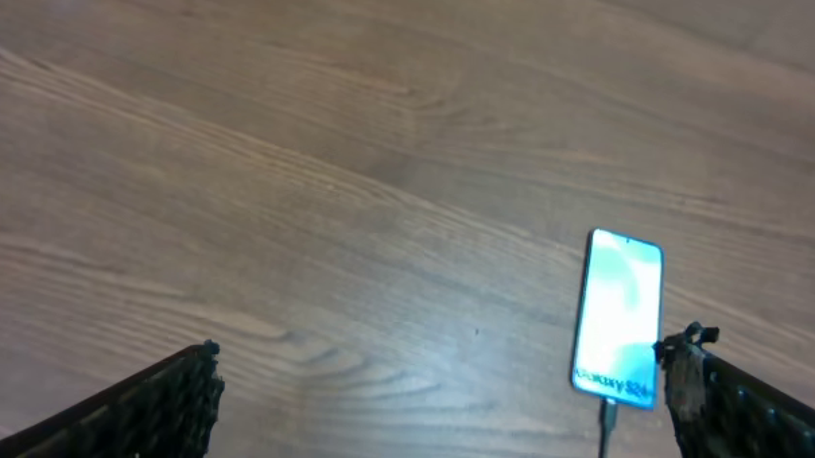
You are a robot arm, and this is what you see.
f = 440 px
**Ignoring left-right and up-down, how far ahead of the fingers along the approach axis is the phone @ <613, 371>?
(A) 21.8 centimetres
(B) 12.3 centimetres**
A

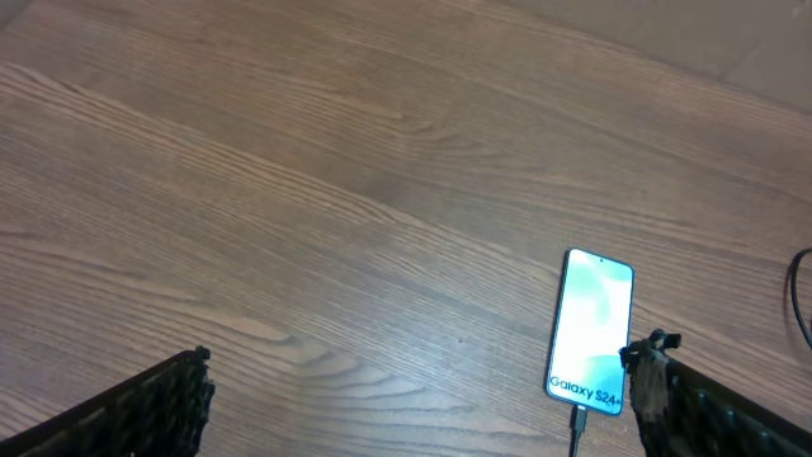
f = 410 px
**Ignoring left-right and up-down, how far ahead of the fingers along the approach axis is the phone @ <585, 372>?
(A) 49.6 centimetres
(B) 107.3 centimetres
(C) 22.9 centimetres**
C

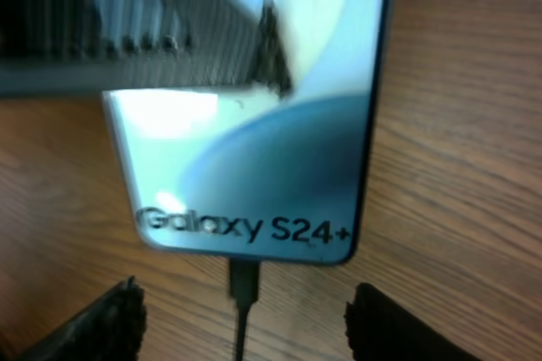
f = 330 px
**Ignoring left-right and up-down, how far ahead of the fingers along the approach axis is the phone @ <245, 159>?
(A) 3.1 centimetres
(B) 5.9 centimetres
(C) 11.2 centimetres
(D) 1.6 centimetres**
D

